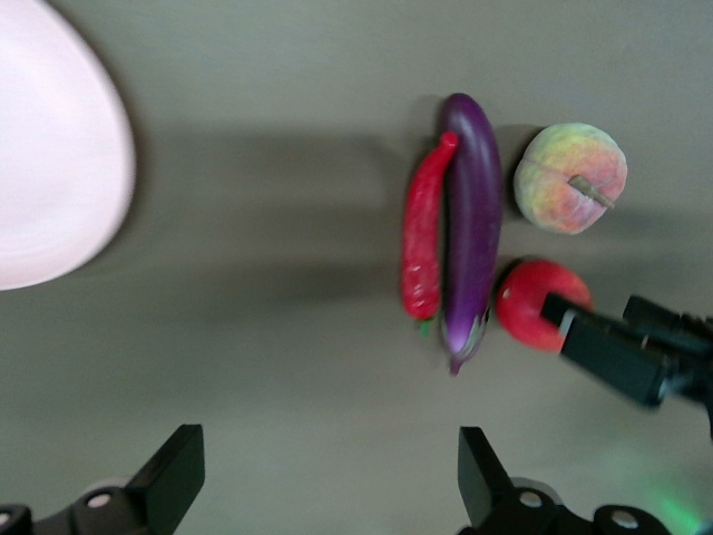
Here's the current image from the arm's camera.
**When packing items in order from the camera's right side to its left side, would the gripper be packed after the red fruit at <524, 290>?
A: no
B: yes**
B

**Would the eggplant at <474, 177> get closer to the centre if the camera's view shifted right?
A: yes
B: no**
A

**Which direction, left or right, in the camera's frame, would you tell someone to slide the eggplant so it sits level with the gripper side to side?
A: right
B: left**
B

